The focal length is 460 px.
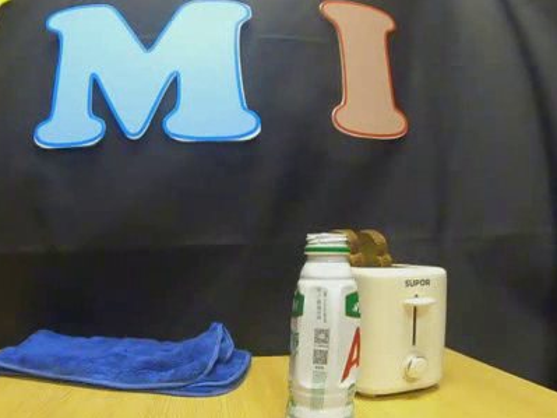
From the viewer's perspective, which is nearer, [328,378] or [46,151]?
[328,378]

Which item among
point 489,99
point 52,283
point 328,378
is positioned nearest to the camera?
point 328,378

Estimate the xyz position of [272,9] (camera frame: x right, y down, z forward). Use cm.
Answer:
(0.6, -40.8, 73.3)

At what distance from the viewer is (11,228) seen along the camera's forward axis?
2.008ft

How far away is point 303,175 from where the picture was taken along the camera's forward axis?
70.2cm

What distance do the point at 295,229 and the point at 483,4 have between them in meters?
0.732

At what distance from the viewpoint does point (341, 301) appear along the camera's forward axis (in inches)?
14.01

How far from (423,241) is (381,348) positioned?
0.324m

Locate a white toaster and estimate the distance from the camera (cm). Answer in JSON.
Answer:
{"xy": [404, 326], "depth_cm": 47.6}

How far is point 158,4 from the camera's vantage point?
0.692m

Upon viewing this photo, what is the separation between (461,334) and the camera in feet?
2.407

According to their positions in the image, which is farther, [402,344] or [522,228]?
[522,228]

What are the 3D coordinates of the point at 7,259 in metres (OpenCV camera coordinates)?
(-0.426, 0.081, 0.608)

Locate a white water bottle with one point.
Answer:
(324, 340)

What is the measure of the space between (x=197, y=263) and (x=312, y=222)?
193mm

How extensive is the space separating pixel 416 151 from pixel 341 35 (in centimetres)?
26.8

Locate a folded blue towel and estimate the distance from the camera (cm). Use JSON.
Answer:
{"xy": [117, 361], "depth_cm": 49.9}

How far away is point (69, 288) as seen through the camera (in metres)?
0.623

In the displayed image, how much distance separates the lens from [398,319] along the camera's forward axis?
1.561ft

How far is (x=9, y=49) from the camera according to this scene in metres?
0.636
